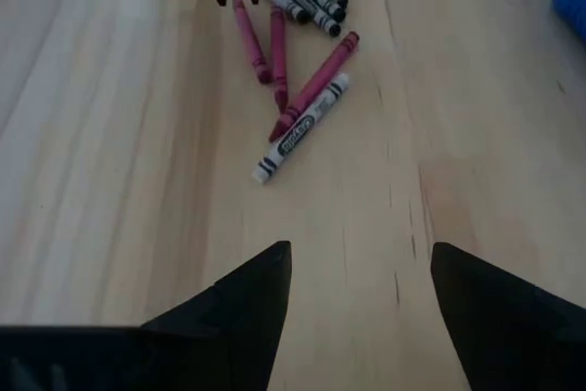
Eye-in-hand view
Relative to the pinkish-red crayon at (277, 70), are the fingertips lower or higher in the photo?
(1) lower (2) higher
1
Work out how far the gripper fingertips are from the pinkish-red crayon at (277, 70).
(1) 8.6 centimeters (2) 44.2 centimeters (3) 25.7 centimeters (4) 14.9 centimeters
4
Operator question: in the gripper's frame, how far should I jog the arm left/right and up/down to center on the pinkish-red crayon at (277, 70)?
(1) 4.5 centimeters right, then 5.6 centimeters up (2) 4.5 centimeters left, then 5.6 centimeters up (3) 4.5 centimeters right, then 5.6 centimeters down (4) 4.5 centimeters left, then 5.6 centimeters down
2
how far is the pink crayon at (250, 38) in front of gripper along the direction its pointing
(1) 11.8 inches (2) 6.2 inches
2
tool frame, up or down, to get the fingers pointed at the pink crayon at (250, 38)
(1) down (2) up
2
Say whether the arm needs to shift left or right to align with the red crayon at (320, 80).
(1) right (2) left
2
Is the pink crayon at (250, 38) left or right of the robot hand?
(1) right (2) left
2
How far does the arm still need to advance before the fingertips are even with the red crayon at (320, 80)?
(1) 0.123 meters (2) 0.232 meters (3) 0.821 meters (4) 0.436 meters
1
